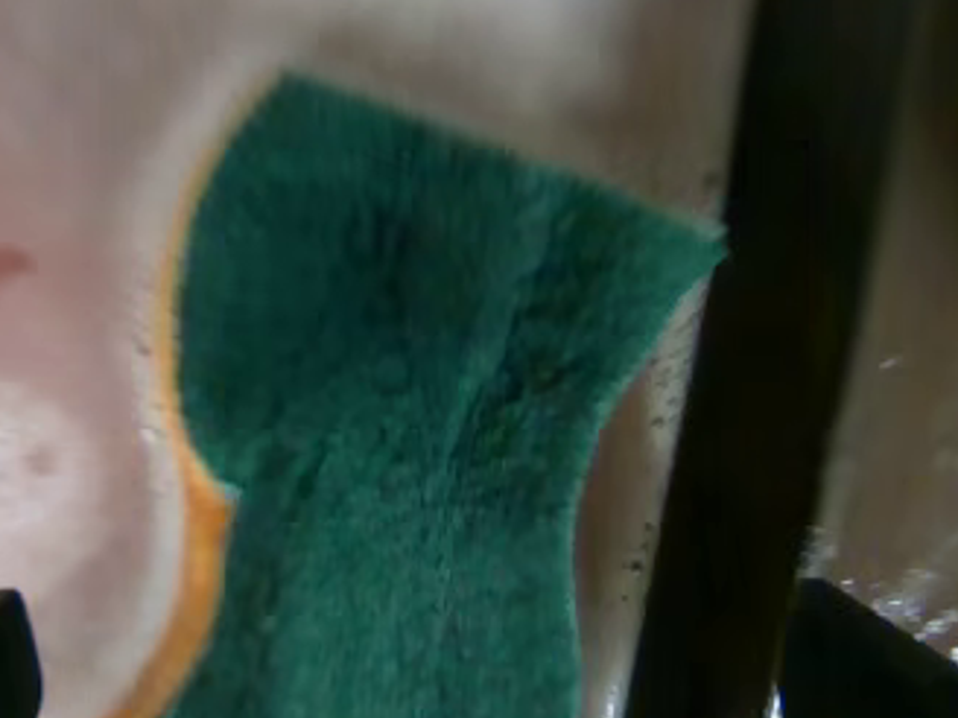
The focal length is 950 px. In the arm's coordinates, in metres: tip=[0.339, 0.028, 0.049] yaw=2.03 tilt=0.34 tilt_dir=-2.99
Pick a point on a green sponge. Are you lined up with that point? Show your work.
Green sponge: pixel (413, 448)
Spot straight below the gripper: (383, 541)
Gap right in the picture ≈ 0.004 m
Gap up in the picture ≈ 0.012 m
Picture right, in the arm's axes = (cos(yaw), sin(yaw)) = (cos(2.03), sin(2.03)) = (-0.443, 0.896)
Picture up, in the arm's axes = (-sin(yaw), cos(yaw)) = (-0.896, -0.443)
Move = gap right · picture right + gap up · picture up = 0.004 · (-0.443, 0.896) + 0.012 · (-0.896, -0.443) = (-0.013, -0.002) m
Target = tip + move = (0.339, 0.028) + (-0.013, -0.002) = (0.326, 0.026) m
Distance to move = √((-0.013)² + (-0.002)²) = 0.013 m
Lined up (within 0.02 m)? 0.013 < 0.02, so yes
